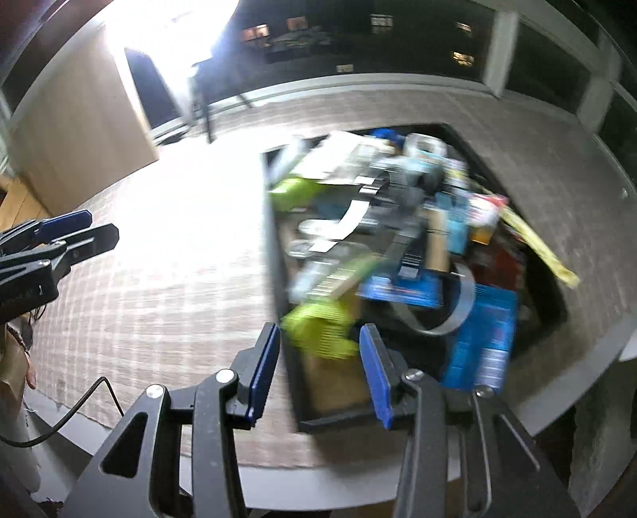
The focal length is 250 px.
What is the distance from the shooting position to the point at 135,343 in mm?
248

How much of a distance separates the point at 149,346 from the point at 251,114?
47.8 centimetres

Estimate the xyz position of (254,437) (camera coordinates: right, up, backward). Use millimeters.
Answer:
(-67, -175, -198)

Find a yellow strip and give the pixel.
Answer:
(537, 247)

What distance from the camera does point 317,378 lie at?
214 millimetres

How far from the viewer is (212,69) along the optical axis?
38.4 cm

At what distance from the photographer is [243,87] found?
1.474 ft

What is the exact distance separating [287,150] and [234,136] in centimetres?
20.3

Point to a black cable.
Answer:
[71,412]

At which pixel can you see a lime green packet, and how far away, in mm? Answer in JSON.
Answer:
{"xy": [318, 326], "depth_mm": 179}

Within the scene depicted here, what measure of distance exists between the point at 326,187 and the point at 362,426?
9.02 inches

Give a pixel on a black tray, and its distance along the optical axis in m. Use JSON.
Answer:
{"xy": [275, 255], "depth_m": 0.227}

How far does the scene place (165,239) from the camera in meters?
0.316

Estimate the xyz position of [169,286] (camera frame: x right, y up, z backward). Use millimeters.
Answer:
(-199, -28, -279)

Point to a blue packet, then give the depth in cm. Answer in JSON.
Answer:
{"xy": [482, 342], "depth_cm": 16.3}

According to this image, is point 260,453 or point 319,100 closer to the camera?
point 260,453

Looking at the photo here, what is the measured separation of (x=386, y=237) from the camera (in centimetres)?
19.1

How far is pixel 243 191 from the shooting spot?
33.5 cm

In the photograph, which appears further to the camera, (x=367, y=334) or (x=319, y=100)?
(x=319, y=100)

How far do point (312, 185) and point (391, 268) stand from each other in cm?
10.5

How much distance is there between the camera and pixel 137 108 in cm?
31.8

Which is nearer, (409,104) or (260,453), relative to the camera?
(260,453)
